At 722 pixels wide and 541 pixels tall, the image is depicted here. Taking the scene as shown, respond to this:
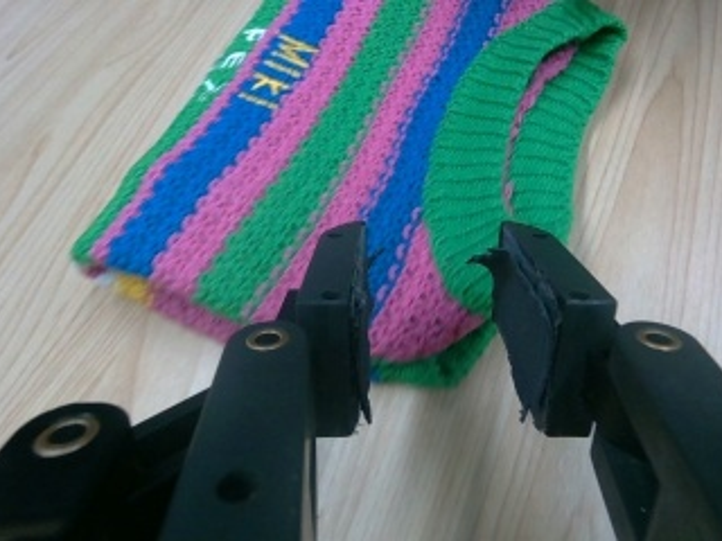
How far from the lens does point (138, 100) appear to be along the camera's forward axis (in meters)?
0.216

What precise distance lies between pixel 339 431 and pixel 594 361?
0.044 meters

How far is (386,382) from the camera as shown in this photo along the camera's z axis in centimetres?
12.9

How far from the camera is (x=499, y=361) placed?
12.6 centimetres

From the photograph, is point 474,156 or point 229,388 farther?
point 474,156

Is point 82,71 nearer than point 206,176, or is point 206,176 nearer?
point 206,176

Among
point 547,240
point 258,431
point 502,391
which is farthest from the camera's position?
point 502,391

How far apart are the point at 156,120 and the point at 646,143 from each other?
0.609 ft

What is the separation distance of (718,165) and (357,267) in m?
0.125

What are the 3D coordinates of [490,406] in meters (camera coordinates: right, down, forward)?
(0.033, 0.034, 0.121)

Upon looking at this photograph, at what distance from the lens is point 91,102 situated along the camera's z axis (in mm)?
222

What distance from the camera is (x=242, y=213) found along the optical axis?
144 millimetres

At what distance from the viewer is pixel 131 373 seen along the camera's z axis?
14.8 centimetres

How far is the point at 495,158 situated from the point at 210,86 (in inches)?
3.83

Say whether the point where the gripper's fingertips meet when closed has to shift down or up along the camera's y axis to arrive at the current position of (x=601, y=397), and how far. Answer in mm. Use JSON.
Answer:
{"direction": "down", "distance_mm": 18}

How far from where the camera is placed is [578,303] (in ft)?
0.238

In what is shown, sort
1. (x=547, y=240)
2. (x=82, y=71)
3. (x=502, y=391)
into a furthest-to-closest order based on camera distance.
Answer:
(x=82, y=71) → (x=502, y=391) → (x=547, y=240)

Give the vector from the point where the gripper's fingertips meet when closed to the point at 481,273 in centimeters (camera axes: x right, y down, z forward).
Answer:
(1.3, -0.1, 1.5)

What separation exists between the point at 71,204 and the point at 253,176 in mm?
88

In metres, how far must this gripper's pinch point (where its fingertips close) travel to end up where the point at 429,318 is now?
0.016

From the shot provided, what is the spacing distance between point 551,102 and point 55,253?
17.9cm

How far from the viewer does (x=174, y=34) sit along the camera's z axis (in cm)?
23.6

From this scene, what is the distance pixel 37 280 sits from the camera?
17.5 cm

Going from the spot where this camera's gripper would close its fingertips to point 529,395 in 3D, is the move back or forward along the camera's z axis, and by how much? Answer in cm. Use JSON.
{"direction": "back", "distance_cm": 2.4}

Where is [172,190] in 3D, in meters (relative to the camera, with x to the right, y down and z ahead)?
(-0.055, -0.024, 0.149)

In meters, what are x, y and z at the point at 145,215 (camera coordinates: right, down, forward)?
(-0.062, -0.016, 0.146)
